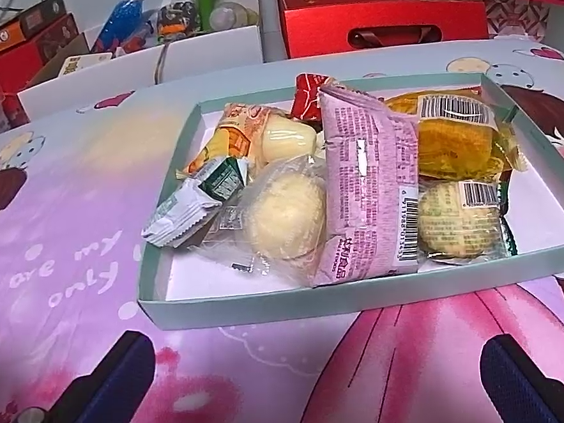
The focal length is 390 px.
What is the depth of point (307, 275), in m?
0.233
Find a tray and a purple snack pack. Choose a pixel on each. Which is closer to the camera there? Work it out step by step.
Tray: at (167, 286), depth ≈ 23.9 cm
Purple snack pack: at (369, 142), depth ≈ 18.6 cm
Compare the depths: 18.6 < 23.9
Closer: purple snack pack
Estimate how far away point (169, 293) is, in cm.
23.6
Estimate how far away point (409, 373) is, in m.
0.185
